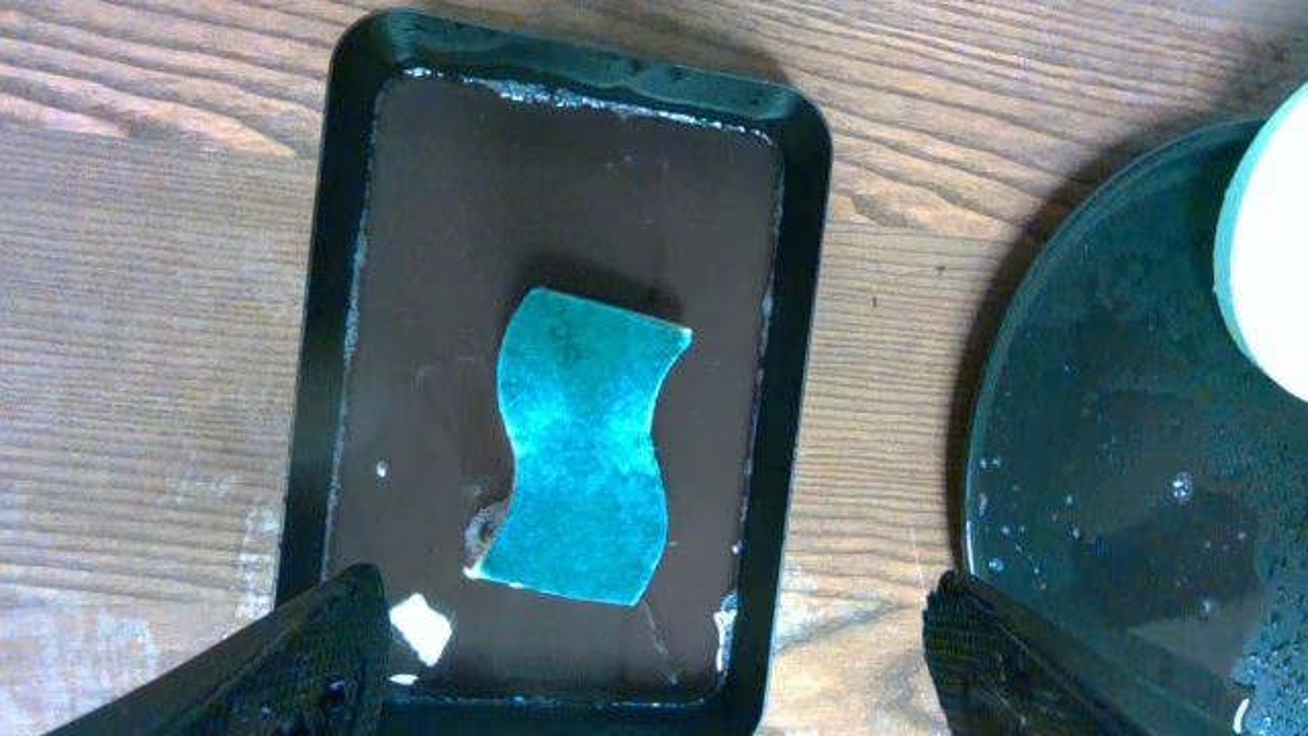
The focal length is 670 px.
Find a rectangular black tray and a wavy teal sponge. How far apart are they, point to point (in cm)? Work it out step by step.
Rectangular black tray: pixel (669, 113), depth ≈ 28.6 cm
Wavy teal sponge: pixel (587, 354), depth ≈ 26.1 cm
Gap across the image ≈ 11.0 cm
Depth gap = 28.6 - 26.1 = 2.5 cm
Distance = sqrt(gap across the image^2 + depth gap^2) = sqrt(11.0^2 + 2.5^2) = 11.3 cm
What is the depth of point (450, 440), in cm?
27.5
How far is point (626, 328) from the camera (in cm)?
26.4
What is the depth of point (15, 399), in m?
0.250
